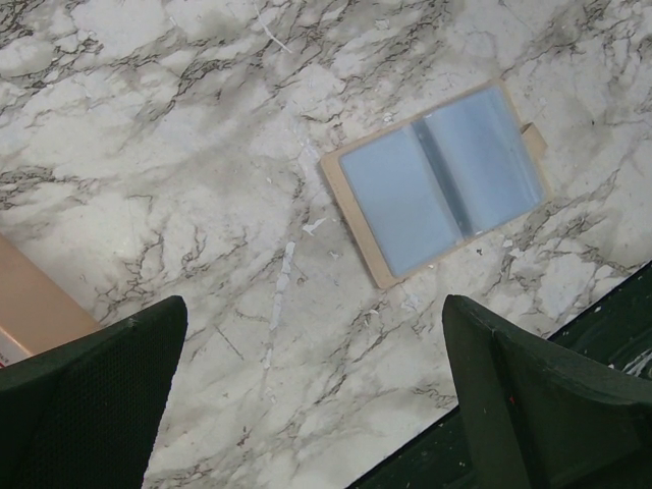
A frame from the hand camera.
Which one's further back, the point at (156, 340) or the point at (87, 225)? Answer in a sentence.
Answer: My answer is the point at (87, 225).
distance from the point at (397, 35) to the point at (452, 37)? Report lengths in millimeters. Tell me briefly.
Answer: About 44 millimeters.
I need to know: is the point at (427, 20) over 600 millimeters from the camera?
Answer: nope
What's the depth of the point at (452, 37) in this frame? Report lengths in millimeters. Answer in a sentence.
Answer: The camera is 333 millimeters from the point at (452, 37).
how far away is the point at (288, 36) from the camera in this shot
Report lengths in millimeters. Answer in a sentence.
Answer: It's 313 millimeters away.
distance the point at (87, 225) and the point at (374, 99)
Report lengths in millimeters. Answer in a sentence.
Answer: That's roughly 216 millimeters.
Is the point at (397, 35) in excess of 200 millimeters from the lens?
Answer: yep
